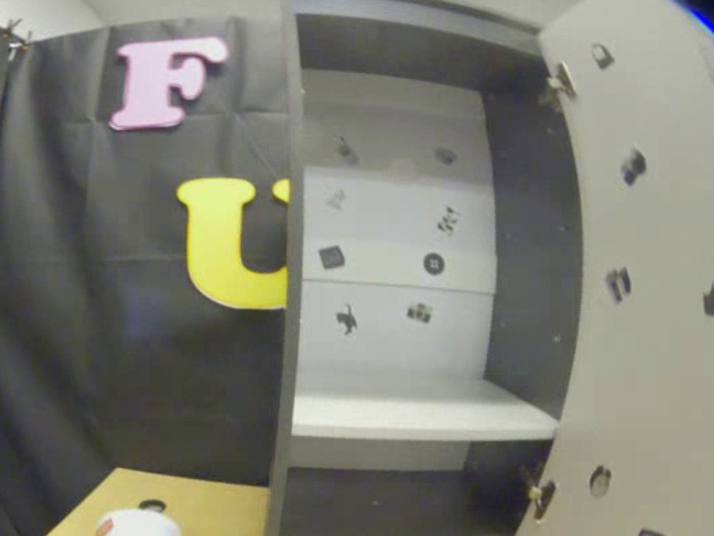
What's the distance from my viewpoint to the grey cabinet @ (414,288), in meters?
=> 0.785
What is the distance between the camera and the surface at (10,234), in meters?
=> 0.802
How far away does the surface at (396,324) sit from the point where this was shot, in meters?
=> 0.777
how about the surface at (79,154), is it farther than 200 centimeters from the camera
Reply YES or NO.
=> NO
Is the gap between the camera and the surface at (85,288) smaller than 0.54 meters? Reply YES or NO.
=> NO
